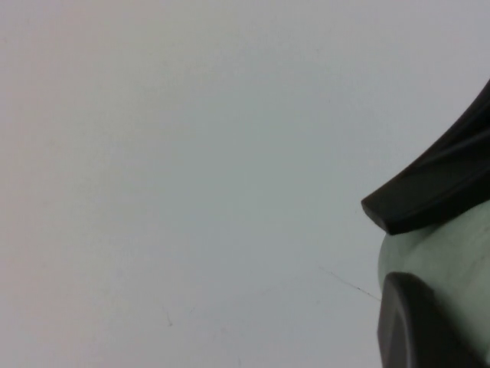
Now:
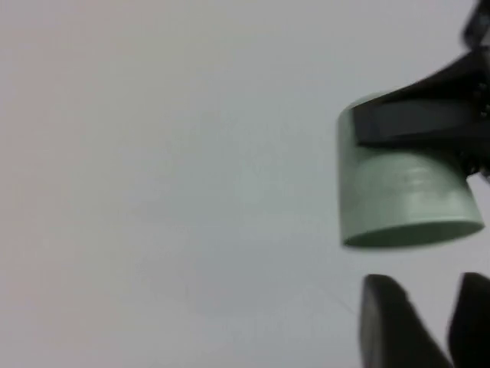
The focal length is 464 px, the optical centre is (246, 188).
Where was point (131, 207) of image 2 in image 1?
[74, 232]
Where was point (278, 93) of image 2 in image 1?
[237, 60]
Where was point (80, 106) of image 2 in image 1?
out of view
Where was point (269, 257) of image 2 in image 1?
[259, 261]
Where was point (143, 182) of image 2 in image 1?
[84, 198]
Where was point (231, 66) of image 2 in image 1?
[172, 34]
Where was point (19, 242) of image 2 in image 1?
out of view
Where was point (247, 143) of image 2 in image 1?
[209, 128]
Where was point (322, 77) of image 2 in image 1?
[288, 31]
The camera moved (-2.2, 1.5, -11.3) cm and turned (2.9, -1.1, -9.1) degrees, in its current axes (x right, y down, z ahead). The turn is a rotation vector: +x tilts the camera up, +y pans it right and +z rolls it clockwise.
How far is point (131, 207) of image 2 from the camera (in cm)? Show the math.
Same point in image 1: (74, 232)
Lens distortion: small
With the camera's turn undone = (74, 232) rotated by (-2.9, 1.1, 9.1) degrees = (77, 228)
Parallax in x = 77 - 131 = -54 px
Pixels from centre = 77 - 246 = -169 px
Depth = (focal length · move right - pixels from centre · move ahead) / parallax = (464 · (-2.2) - (-169) · (-11.3)) / (-54) = (-1020.8 - 1909.7) / (-54) = -2930.5 / (-54) = 54.3 cm
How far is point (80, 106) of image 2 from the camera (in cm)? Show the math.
Same point in image 1: out of view, so can't triangulate
Estimated depth ≈ 53.0 cm
